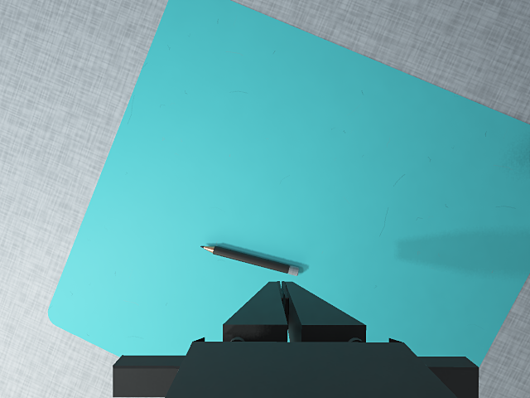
Query: Need the left-right offset of the pen wrt the fingertips. Answer in cm. Use a full sentence.
Result: The off-center distance of the pen from the gripper centerline is 2.0 cm left.
Query: distance left right from fingers to the spot at pixel (46, 273), in cm? Use a full sentence.
Result: The sideways correction needed to align the end effector with the spot at pixel (46, 273) is 26.4 cm left.
Query: Estimate the straight-line distance from the gripper tips to the spot at pixel (61, 110). Answer in cm. Use a full sentence.
Result: Right now, the spot at pixel (61, 110) is 32.2 cm from the gripper tips.
Query: The spot at pixel (39, 155) closer than 50 cm to the fingertips? True or false?
Result: True.
Query: Suppose you drive the end effector forward by 30 cm. Would you still come up short of the pen? True or false?
Result: False.
Query: how far till the fingertips are even with the spot at pixel (46, 273)
Answer in cm. Use a full sentence.
Result: In the pointing direction, the distance still to close between the jaws and the spot at pixel (46, 273) is 16.6 cm.
